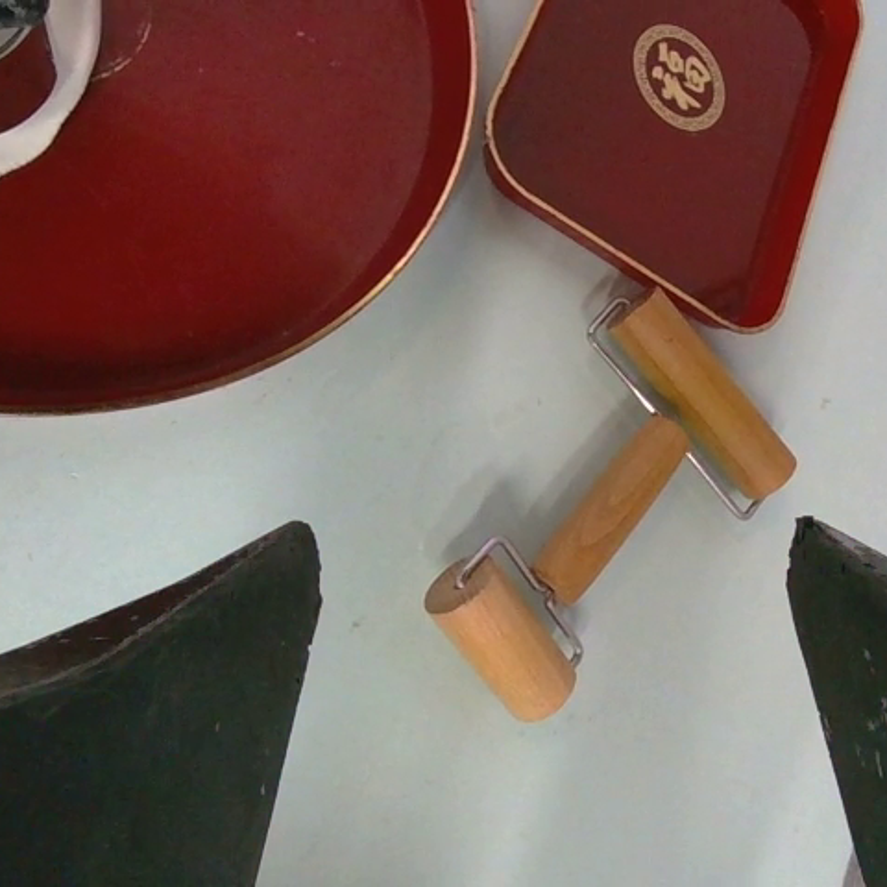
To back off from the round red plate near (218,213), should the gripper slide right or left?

Right

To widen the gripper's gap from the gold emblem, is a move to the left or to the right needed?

Left

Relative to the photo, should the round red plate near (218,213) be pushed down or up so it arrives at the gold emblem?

Up

